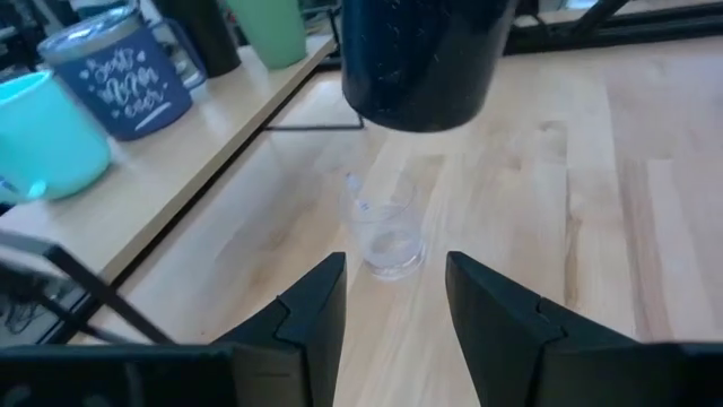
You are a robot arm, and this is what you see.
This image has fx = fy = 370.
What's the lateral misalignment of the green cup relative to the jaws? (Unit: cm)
left: 11.6 cm
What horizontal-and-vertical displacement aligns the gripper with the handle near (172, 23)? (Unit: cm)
left: 22.6 cm and up: 11.0 cm
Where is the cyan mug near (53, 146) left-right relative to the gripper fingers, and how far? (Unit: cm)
left: 27.4 cm
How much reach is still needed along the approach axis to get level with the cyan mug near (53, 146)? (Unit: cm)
20.7 cm
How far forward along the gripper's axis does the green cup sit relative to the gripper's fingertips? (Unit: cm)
34.8 cm
